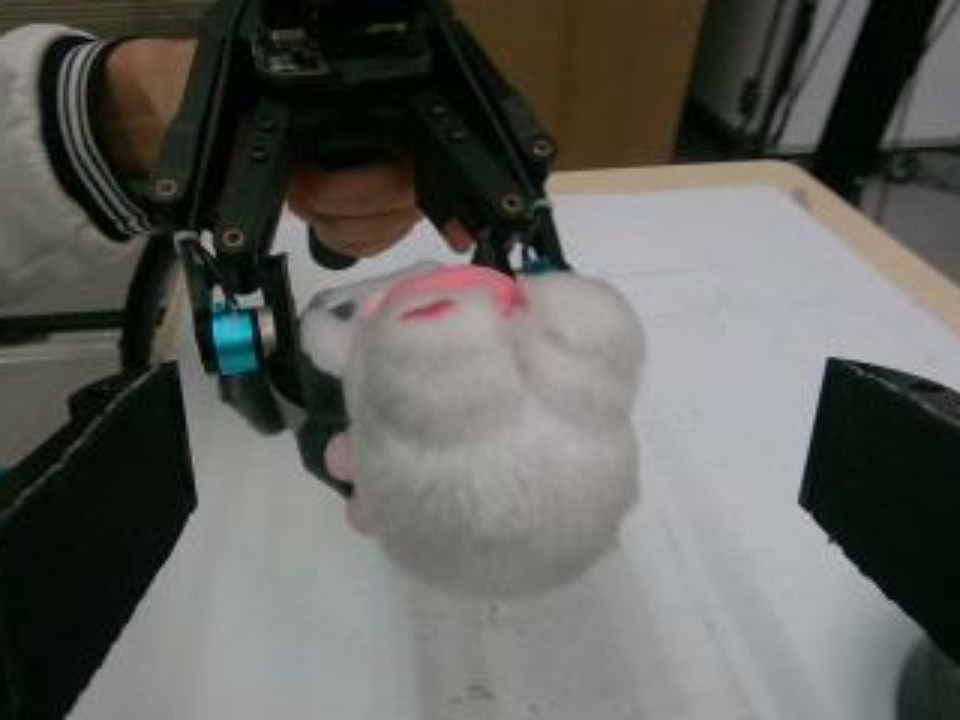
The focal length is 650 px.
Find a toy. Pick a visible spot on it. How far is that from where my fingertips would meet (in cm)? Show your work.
Where the fingertips would meet: pixel (478, 397), depth: about 11.2 cm
Toy: pixel (487, 436), depth: about 9.1 cm
Ahead = object depth - fingertip depth = 9.1 - 11.2 = -2.1 cm
Right of the fingertips: about 0.0 cm
Down from the fingertips: about 0.4 cm
Total distance = sqrt(ahead^2 + right^2 + down^2) = sqrt((-2.1)^2 + 0.0^2 + 0.4^2) = 2.1 cm
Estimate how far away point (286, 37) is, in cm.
18.3
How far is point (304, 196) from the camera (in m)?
0.220
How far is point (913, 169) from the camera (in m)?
2.110
